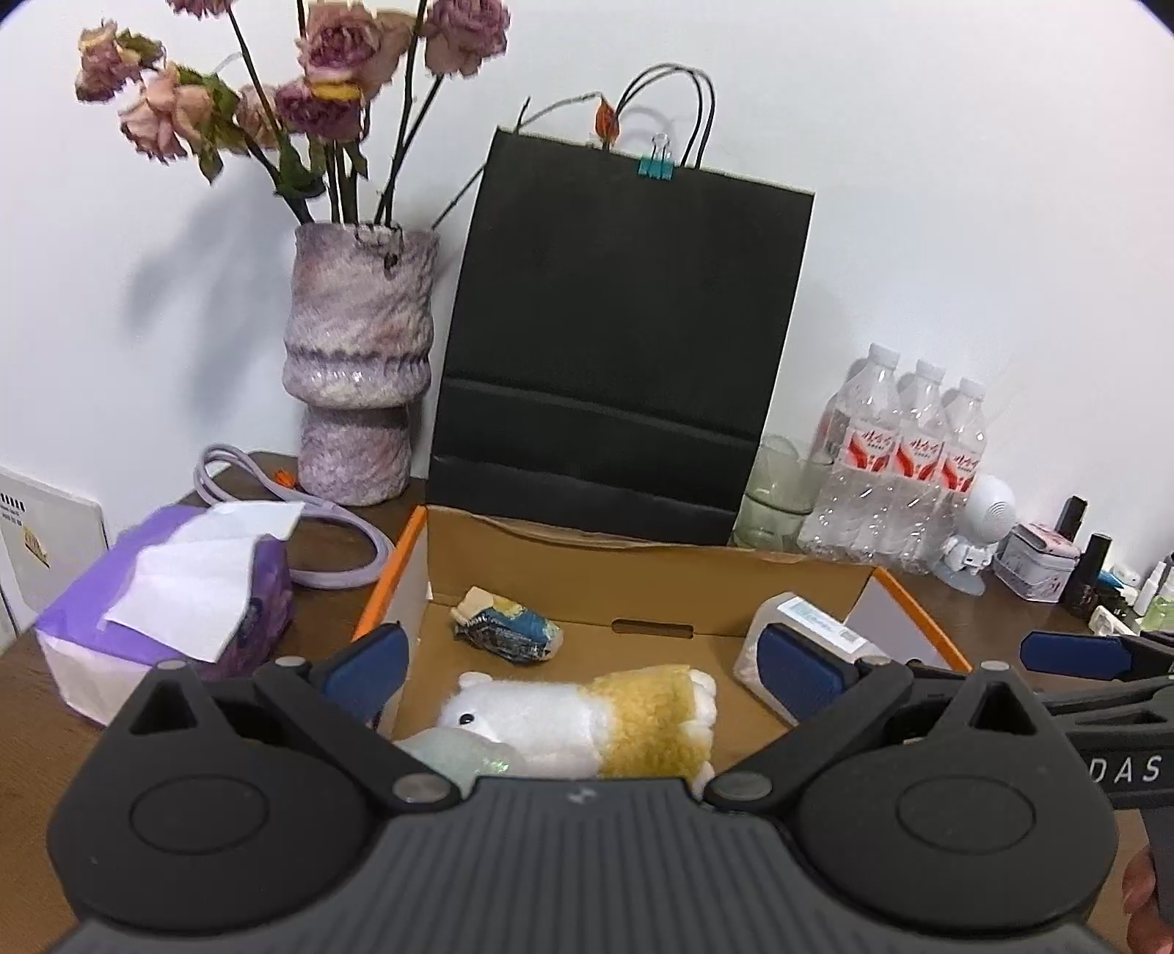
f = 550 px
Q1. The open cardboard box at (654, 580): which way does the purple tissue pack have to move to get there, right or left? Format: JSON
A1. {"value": "right"}

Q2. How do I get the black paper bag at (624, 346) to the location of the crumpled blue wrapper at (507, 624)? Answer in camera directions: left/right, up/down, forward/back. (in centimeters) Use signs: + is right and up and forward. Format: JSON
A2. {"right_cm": -7.5, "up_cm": -18.6, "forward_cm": -8.8}

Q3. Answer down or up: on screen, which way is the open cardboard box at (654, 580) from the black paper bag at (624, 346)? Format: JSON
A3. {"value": "down"}

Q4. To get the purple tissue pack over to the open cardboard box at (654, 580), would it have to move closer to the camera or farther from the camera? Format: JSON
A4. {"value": "farther"}

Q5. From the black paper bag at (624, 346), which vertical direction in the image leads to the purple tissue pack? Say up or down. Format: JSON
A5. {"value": "down"}

